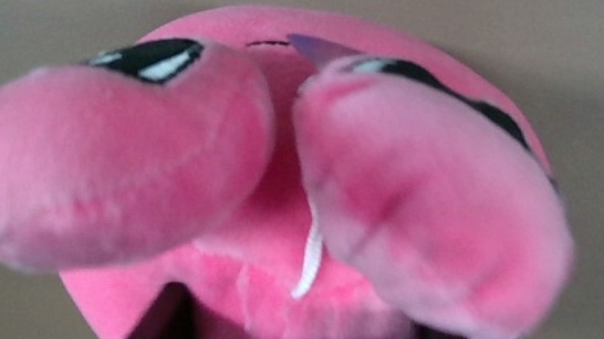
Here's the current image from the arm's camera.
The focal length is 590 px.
In the plane perpendicular to the gripper's axis, the tool must move to align with the plush by 0.9 cm to the right and 5.5 cm up.
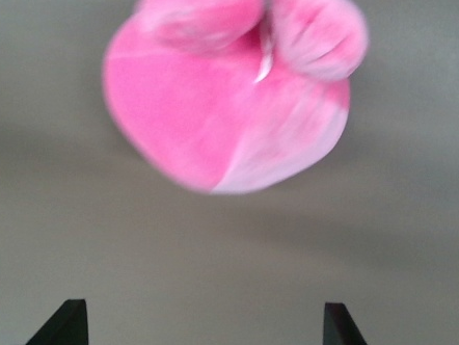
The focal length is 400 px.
In the plane perpendicular to the gripper's axis, the tool must move to align with the plush by 0.8 cm to the right and 10.7 cm up.
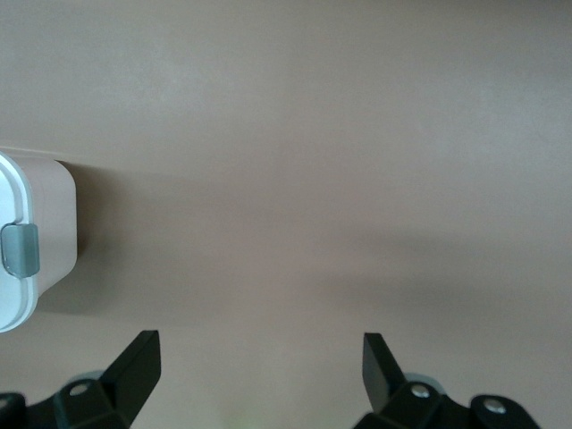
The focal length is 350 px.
In the plane perpendicular to the gripper's axis, the tool must move to align with the lid by 30.6 cm to the left and 1.2 cm up.
